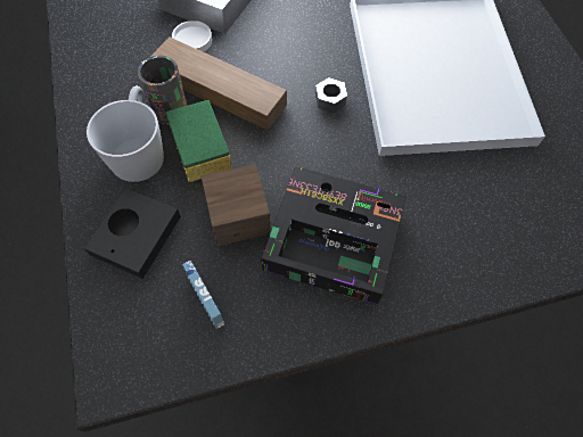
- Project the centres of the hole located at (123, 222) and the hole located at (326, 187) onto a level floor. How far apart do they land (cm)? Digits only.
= 23.7
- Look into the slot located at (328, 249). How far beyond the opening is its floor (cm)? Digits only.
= 2.5
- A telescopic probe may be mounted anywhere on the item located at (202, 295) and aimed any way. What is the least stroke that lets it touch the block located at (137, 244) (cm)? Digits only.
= 4.6
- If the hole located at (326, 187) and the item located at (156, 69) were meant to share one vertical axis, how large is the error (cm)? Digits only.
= 24.8
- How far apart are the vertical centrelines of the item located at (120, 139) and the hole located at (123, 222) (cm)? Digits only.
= 10.0
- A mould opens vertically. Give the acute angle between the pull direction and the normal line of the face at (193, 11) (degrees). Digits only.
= 90
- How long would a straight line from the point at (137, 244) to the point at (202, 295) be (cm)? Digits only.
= 10.7
